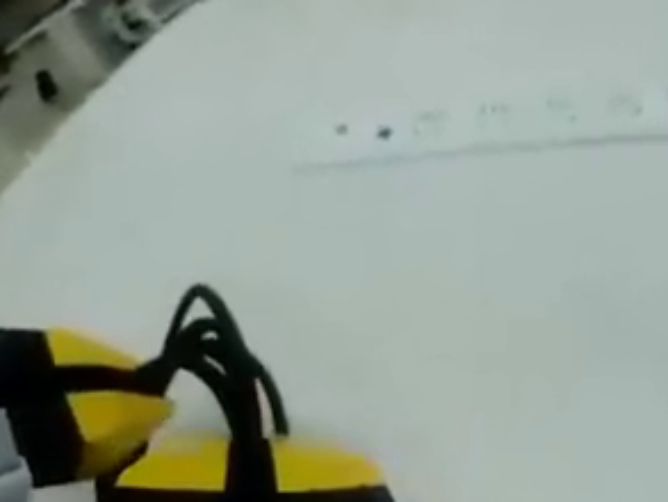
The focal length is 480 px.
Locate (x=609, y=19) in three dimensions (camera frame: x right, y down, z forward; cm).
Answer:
(23.0, -17.6, 31.0)

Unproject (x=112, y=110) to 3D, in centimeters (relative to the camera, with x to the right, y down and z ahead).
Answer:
(-28.4, -18.4, 56.5)

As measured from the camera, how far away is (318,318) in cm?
22.1

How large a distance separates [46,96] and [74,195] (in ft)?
14.69

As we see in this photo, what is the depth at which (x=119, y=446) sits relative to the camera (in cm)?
13.4

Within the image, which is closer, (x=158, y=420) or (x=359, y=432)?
(x=158, y=420)

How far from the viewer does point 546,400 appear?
158 millimetres

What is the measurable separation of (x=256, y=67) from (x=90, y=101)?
35.0cm

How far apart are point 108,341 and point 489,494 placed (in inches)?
8.59

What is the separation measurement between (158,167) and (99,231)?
0.252 feet

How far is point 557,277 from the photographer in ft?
0.62

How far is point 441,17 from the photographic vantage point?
1.324 ft

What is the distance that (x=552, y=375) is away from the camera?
6.42 inches

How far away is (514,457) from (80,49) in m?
4.29

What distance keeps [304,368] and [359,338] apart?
0.087 feet

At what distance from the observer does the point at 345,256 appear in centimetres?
24.2

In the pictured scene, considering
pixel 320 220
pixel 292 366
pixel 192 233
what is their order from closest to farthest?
pixel 292 366 < pixel 320 220 < pixel 192 233

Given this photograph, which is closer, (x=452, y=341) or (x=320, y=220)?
(x=452, y=341)

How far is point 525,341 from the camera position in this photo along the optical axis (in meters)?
0.18

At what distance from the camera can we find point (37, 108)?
3.81 m

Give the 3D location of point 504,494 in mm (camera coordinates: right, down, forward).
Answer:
(60, 80, 141)

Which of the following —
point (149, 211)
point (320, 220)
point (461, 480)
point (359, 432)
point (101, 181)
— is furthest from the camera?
point (101, 181)
